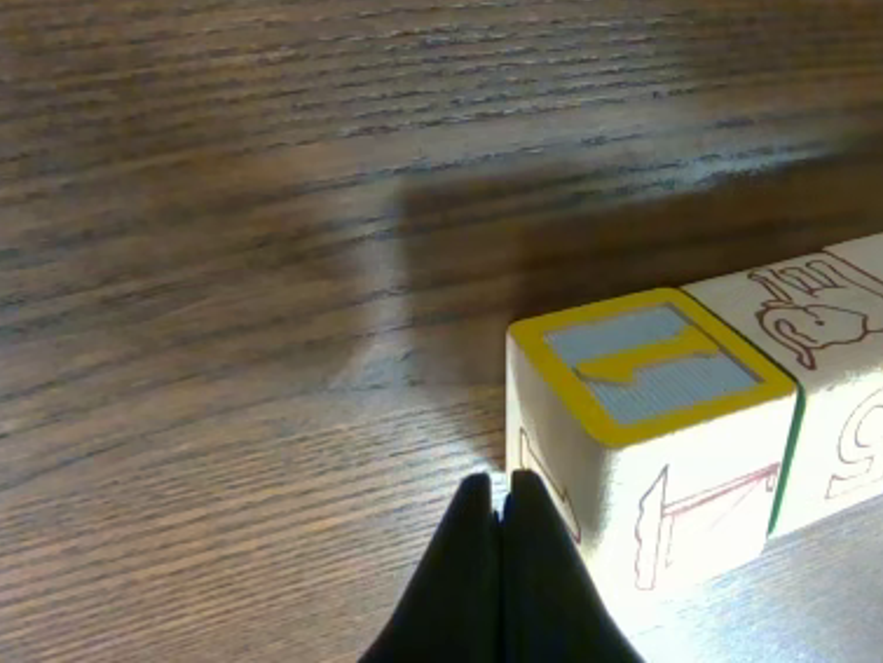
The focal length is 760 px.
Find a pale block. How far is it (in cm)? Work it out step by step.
Pixel: (649, 404)
Endpoints: (622, 299), (687, 582)
Apparent size = sqrt((687 - 622)**2 + (582 - 299)**2) = 290 px
True size ~ 3.9 cm
Distance = focal length * true size / apparent size = 760 * 3.9 / 290 = 10.2 cm
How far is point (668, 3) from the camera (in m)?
0.101
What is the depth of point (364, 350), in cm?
10.4
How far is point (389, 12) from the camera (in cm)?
8.7
